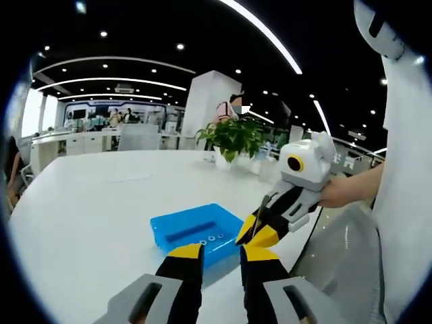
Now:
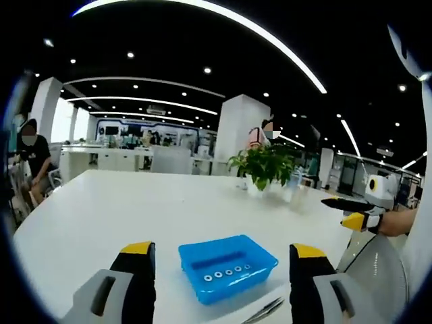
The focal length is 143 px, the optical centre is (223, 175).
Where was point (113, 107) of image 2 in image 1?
[82, 90]
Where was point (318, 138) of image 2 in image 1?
[289, 115]
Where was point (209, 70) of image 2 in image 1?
[182, 46]
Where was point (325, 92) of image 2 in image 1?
[300, 72]
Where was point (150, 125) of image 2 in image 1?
[118, 105]
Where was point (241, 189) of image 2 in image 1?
[209, 161]
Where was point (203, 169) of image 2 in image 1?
[170, 145]
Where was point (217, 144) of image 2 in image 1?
[184, 120]
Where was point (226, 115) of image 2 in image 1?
[195, 90]
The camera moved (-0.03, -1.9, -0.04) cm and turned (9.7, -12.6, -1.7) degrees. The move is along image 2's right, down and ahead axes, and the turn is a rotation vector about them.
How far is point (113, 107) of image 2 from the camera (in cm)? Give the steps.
Match in image 1: (82, 90)
Lens distortion: too large to triangulate
Depth by eye ≈ 377.0 cm
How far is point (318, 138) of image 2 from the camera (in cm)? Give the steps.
Match in image 1: (289, 115)
Lens distortion: too large to triangulate
Depth by eye ≈ 167.7 cm
